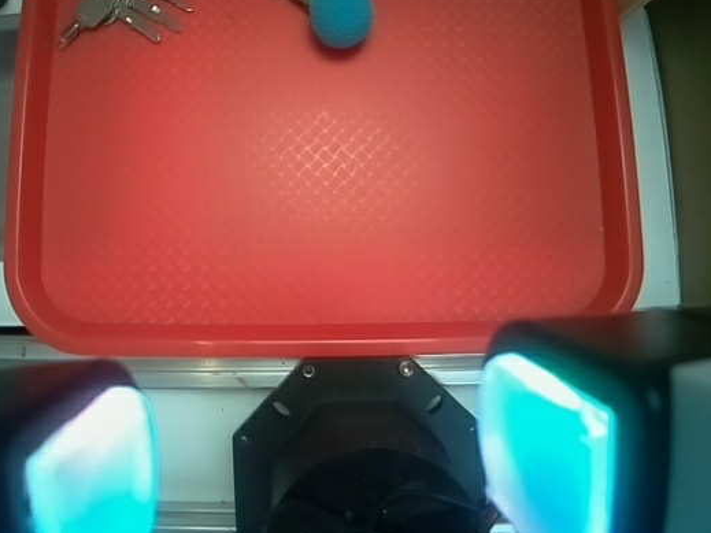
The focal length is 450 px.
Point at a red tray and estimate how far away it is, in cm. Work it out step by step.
Pixel: (315, 332)
Edge pixels: (11, 132), (630, 132)
Apparent span = 630 - 11 = 619 px
Real span ≈ 40.3 cm
Depth = focal length * real span / apparent span = 450 * 40.3 / 619 = 29.3 cm
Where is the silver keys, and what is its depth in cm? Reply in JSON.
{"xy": [118, 2], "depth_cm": 30.0}
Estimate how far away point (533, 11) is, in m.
0.306
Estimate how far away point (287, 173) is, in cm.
29.4
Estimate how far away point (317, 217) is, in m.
0.292
